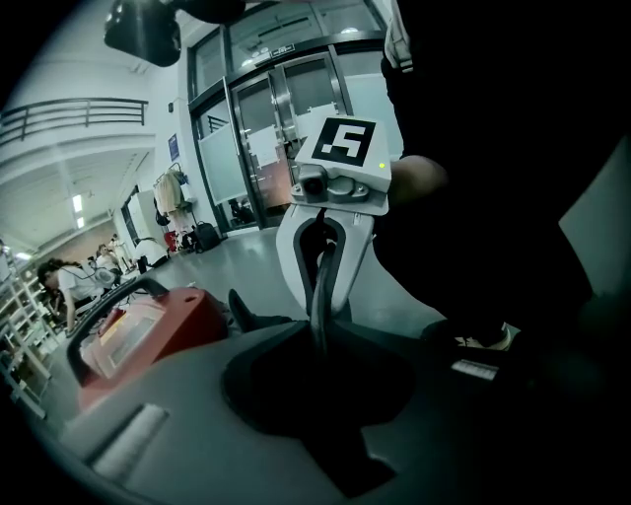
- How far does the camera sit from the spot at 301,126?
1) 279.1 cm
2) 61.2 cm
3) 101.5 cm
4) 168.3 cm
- 4
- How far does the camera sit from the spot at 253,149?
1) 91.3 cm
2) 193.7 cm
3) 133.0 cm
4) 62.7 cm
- 2
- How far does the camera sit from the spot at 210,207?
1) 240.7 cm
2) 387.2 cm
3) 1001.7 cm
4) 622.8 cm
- 1
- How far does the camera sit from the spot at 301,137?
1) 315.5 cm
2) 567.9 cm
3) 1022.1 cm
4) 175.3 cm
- 4
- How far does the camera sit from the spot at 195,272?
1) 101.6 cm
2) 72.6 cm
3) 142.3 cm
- 3
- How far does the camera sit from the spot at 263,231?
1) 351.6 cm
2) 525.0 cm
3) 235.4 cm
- 3
